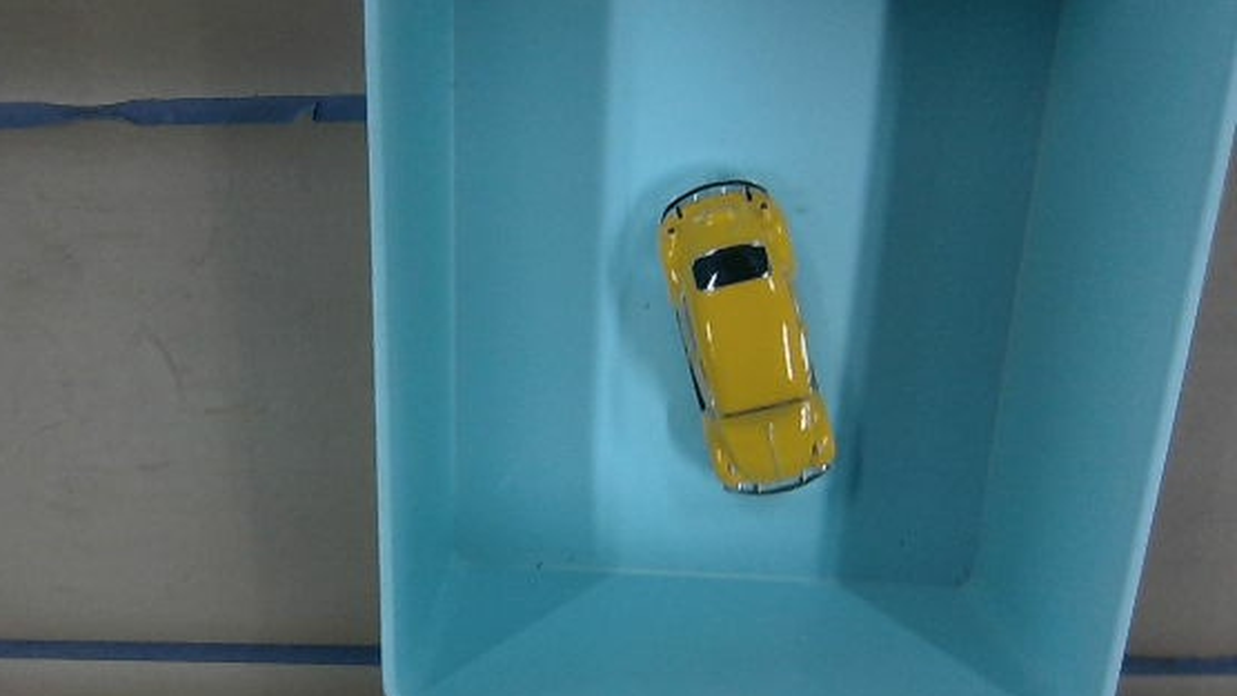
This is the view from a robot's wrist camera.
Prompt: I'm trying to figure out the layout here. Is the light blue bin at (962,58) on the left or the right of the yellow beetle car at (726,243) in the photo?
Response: right

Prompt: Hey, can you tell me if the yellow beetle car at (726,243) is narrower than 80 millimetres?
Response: yes

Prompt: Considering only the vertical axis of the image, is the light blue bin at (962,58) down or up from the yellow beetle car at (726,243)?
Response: up

